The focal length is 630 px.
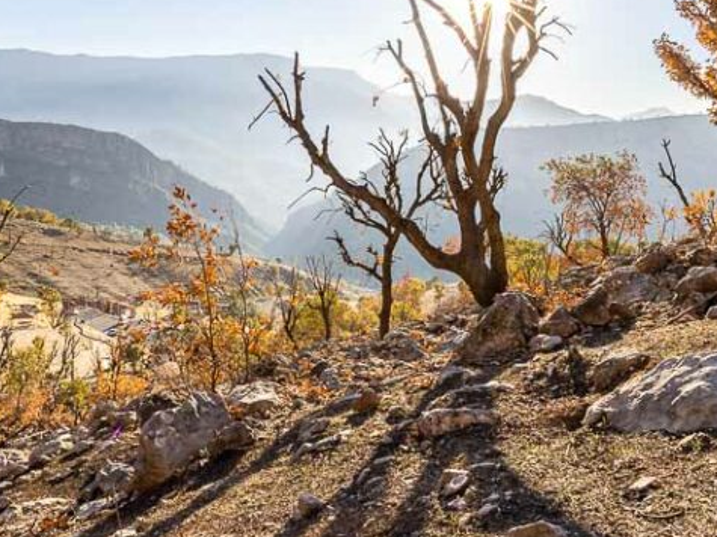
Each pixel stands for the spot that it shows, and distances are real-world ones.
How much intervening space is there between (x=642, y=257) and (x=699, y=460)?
5791 mm

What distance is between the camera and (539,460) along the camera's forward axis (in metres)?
4.82

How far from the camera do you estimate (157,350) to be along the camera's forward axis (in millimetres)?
16945

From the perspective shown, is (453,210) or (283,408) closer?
(283,408)

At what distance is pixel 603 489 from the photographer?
4244mm

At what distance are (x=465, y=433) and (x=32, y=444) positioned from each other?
10.7 metres

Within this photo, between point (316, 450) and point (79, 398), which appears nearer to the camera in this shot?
point (316, 450)

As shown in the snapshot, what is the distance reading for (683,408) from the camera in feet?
15.8

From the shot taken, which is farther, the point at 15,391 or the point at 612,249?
the point at 612,249

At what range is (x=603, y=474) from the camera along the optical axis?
444 centimetres

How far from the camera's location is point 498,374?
697 cm

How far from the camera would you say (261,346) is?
17.9 m

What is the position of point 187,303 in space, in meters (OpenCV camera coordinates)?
(-4.39, 0.85, 16.02)

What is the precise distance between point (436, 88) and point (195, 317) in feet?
30.7

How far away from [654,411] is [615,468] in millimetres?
742

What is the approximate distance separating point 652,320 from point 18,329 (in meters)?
74.2

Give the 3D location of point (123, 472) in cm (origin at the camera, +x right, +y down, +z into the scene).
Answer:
(-289, 245, 782)

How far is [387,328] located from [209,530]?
1134 centimetres

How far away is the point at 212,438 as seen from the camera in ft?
24.0

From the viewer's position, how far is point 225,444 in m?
7.34

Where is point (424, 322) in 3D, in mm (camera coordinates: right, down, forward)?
(1263, 1003, 12791)

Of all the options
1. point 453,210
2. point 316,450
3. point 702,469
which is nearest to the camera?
point 702,469

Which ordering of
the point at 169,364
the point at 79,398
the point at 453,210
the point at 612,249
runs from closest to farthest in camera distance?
the point at 453,210, the point at 169,364, the point at 79,398, the point at 612,249
